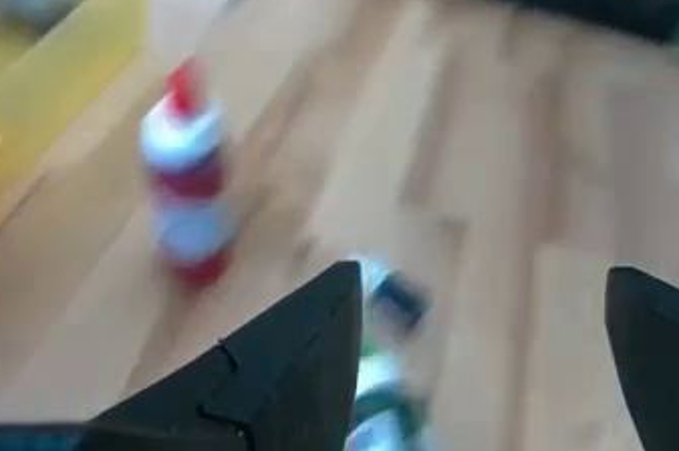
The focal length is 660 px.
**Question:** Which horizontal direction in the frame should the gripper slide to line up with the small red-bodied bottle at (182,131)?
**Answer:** left

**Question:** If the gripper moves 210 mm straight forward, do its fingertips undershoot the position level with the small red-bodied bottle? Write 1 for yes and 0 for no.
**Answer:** 0

